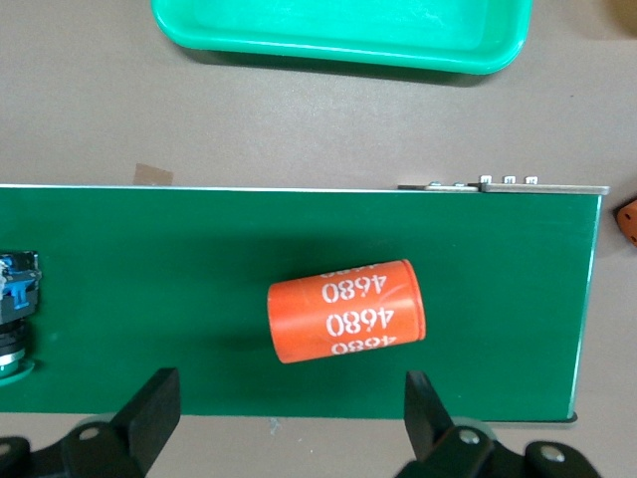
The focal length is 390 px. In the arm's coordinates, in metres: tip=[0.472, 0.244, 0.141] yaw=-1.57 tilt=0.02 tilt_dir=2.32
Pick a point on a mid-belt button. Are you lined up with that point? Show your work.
Mid-belt button: pixel (15, 314)
Spot straight below the gripper: (300, 346)
Offset right in the picture ≈ -0.170 m
Offset up in the picture ≈ 0.010 m
Picture right, in the arm's axes = (cos(yaw), sin(yaw)) = (cos(-1.57), sin(-1.57)) = (0.001, -1.000)
Picture up, in the arm's axes = (-sin(yaw), cos(yaw)) = (1.000, 0.001)
Move = offset right × picture right + offset up × picture up = -0.170 × (0.001, -1.000) + 0.010 × (1.000, 0.001) = (0.010, 0.170) m
Target = tip + move = (0.472, 0.244) + (0.010, 0.170) = (0.482, 0.414) m
Length of the move = √(0.010² + 0.170²) = 0.170 m
Lined up (within 0.02 m)? 0.170 ≥ 0.02, so no
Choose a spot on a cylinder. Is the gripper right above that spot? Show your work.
Cylinder: pixel (347, 324)
Spot straight below the gripper: (300, 346)
Offset right in the picture ≈ 0.024 m
Offset up in the picture ≈ 0.013 m
Picture right, in the arm's axes = (cos(yaw), sin(yaw)) = (cos(-1.57), sin(-1.57)) = (0.001, -1.000)
Picture up, in the arm's axes = (-sin(yaw), cos(yaw)) = (1.000, 0.001)
Move = offset right × picture right + offset up × picture up = 0.024 × (0.001, -1.000) + 0.013 × (1.000, 0.001) = (0.013, -0.024) m
Target = tip + move = (0.472, 0.244) + (0.013, -0.024) = (0.485, 0.220) m
Length of the move = √(0.013² + (-0.024)²) = 0.027 m
Lined up (within 0.02 m)? 0.027 ≥ 0.02, so no
